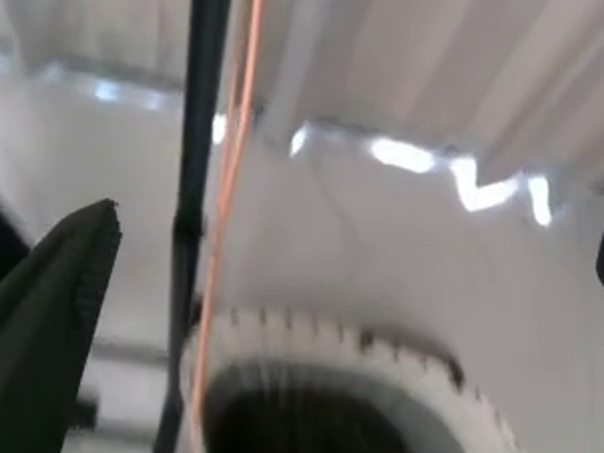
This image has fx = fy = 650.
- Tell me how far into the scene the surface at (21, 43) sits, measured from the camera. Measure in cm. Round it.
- about 132 centimeters
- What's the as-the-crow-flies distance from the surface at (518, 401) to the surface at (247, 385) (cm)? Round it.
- about 61 centimeters
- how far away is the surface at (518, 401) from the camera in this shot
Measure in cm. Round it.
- about 131 centimeters
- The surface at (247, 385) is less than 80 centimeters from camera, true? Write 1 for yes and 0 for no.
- 0
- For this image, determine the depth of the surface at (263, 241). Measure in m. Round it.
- about 1.34 meters
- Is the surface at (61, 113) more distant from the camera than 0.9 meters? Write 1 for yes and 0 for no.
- 1
